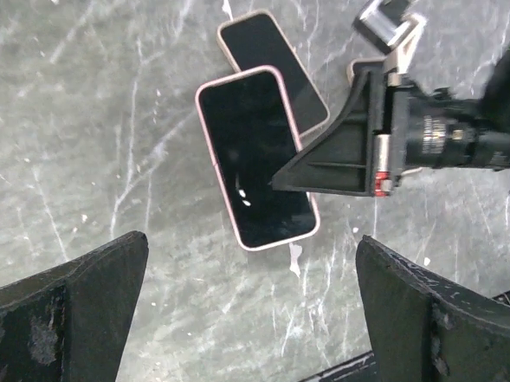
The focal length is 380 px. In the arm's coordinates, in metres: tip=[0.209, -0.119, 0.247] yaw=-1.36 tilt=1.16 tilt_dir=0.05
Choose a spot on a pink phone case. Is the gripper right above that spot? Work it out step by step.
Pink phone case: pixel (257, 70)
Spot straight below the gripper: (177, 267)
Error right in the picture ~ 0.046 m
Error up in the picture ~ 0.167 m
Picture right, in the arm's axes = (cos(yaw), sin(yaw)) = (cos(-1.36), sin(-1.36)) = (0.209, -0.978)
Picture up, in the arm's axes = (-sin(yaw), cos(yaw)) = (0.978, 0.209)
Move = error right * picture right + error up * picture up = 0.046 * (0.209, -0.978) + 0.167 * (0.978, 0.209) = (0.173, -0.010) m
New position = tip + move = (0.209, -0.119) + (0.173, -0.010) = (0.382, -0.129) m
Distance to move = sqrt(0.173**2 + (-0.010)**2) = 0.173 m
Lined up (within 0.02 m)? 0.173 >= 0.02, so no
